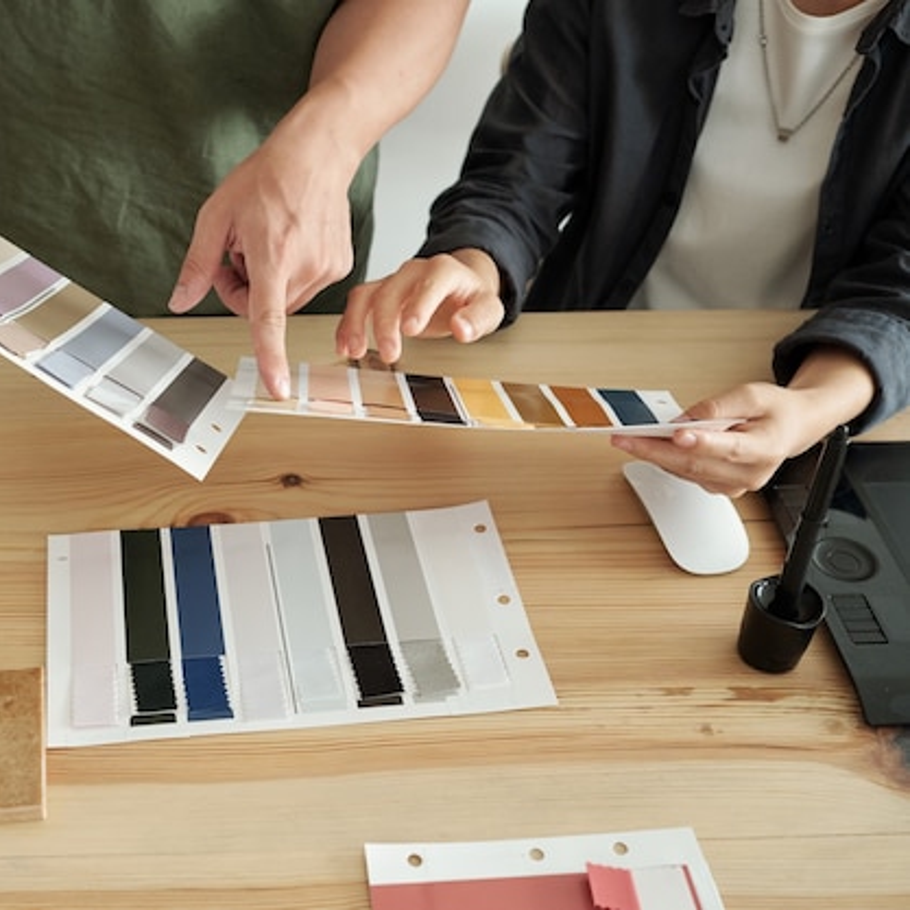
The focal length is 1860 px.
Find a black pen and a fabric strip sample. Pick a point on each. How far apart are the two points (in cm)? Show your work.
Black pen: pixel (810, 529), depth ≈ 105.6 cm
Fabric strip sample: pixel (147, 625), depth ≈ 114.3 cm
Gap across the image ≈ 38.6 cm
Depth gap = 114.3 − 105.6 = 8.7 cm
Straight-line distance = √(gap across the image² + depth gap²) = √(38.6² + 8.7²) = 39.6 cm
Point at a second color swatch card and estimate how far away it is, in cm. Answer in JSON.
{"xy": [284, 625], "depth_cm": 114.4}
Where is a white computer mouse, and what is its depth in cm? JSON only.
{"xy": [690, 520], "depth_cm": 120.5}
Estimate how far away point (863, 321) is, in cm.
128.6
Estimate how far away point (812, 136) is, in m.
1.436
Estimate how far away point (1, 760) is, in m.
1.051
